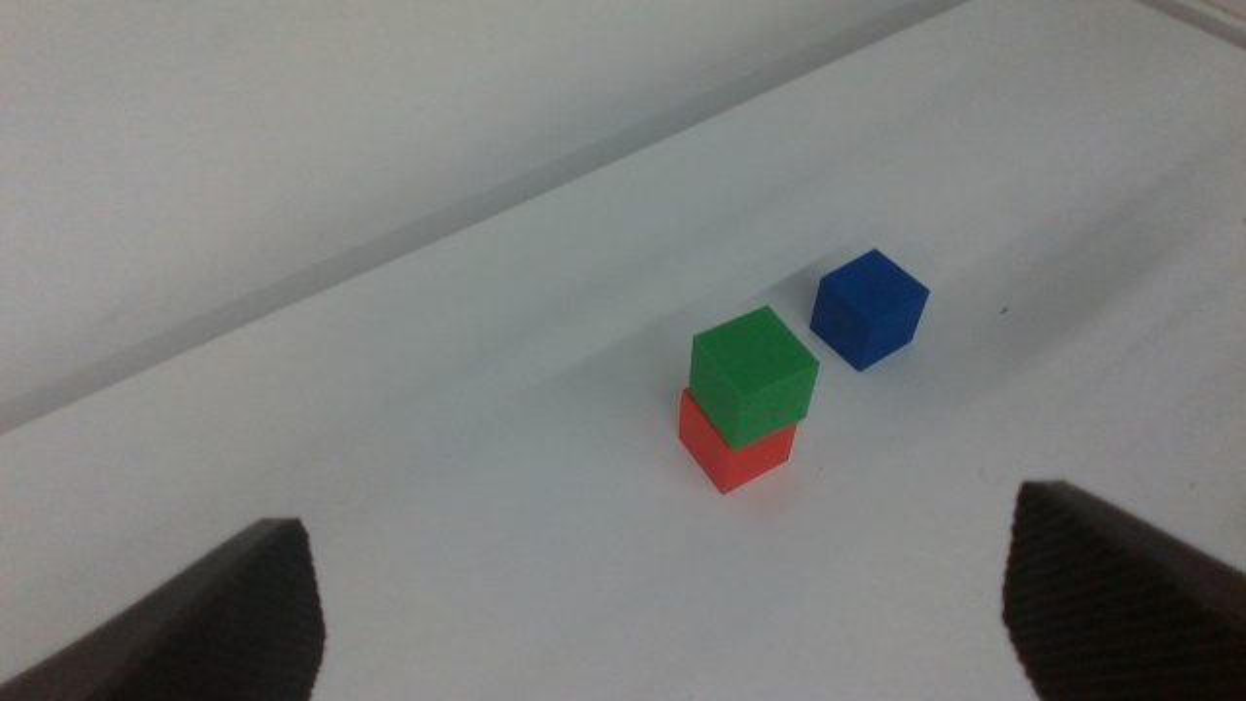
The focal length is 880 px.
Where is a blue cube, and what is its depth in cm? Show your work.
Location: (871, 298)
Endpoints: (832, 348), (902, 269)
Apparent size = sqrt((902 - 832)^2 + (348 - 269)^2) = 106 px
Actual size: about 6.7 cm
Depth = focal length * actual size / apparent size = 880 * 6.7 / 106 = 55.6 cm
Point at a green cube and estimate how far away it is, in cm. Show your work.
Location: (754, 367)
Endpoints: (697, 401), (807, 351)
Apparent size = sqrt((807 - 697)^2 + (401 - 351)^2) = 121 px
Actual size: about 6.9 cm
Depth = focal length * actual size / apparent size = 880 * 6.9 / 121 = 50.2 cm
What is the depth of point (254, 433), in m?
0.560
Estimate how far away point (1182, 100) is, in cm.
75.2
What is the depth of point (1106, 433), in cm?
54.5
